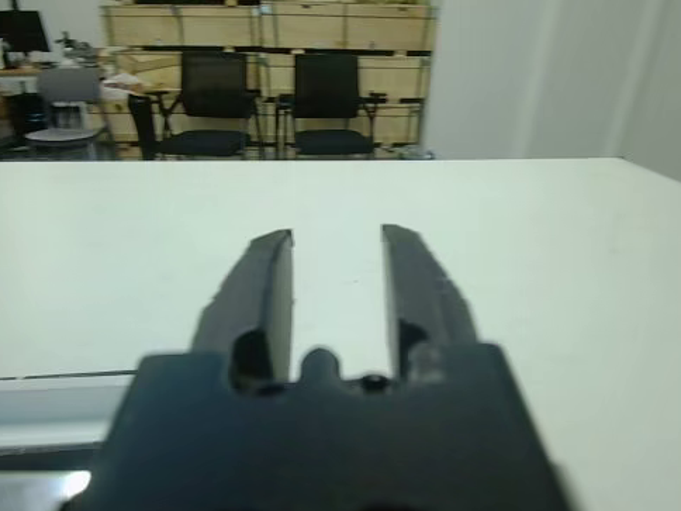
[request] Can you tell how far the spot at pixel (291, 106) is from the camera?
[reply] 2.53 meters
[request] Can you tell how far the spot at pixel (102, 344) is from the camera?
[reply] 0.26 meters
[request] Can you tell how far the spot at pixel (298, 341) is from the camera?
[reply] 0.27 meters
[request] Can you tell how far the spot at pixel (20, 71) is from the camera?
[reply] 2.76 meters
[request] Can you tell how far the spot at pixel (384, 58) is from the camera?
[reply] 2.64 meters
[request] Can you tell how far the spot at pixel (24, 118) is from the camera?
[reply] 3.02 meters
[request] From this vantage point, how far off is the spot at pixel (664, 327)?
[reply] 0.31 meters
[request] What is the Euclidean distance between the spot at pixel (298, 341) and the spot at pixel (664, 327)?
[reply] 0.26 meters
